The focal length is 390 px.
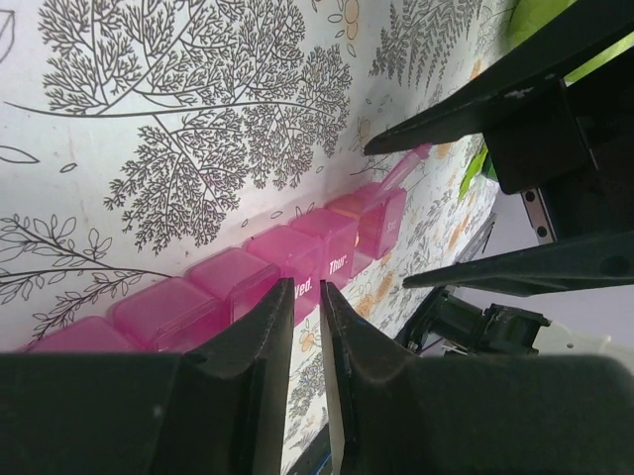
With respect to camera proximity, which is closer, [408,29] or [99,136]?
[99,136]

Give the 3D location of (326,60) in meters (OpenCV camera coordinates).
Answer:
(0.007, -0.073, 0.157)

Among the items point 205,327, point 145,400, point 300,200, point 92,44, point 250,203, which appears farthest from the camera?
point 300,200

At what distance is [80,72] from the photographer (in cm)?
8.7

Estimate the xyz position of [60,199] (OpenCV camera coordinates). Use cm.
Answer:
(-6.1, -1.0, 9.4)

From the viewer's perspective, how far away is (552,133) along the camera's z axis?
184 mm

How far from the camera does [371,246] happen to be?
21.9 centimetres

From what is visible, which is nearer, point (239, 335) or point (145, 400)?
point (145, 400)

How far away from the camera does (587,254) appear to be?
15.0 centimetres

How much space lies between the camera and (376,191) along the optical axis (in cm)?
21.3

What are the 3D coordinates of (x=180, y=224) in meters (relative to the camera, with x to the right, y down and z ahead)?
(-0.042, -0.006, 0.128)

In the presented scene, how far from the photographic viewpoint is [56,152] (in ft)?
0.29

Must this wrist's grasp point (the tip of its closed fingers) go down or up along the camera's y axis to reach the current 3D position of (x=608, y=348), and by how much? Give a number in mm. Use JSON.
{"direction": "down", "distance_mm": 106}

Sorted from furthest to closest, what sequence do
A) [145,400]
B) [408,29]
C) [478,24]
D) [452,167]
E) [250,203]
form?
[452,167]
[478,24]
[408,29]
[250,203]
[145,400]

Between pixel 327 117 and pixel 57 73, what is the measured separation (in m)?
0.11

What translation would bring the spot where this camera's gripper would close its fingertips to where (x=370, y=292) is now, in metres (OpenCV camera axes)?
(0.051, 0.023, 0.164)

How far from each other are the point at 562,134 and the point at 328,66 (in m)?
0.11

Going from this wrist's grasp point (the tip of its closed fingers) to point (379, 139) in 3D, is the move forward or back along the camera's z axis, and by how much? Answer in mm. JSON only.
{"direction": "forward", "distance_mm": 34}

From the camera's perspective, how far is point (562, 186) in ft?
0.65

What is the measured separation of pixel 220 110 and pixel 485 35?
282 mm

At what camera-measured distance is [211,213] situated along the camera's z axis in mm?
137

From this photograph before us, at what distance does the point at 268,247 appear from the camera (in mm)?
154

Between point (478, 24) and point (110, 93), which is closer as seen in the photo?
point (110, 93)

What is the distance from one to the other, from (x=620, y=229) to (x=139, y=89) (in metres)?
0.18

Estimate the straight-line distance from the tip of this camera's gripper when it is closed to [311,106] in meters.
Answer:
0.07
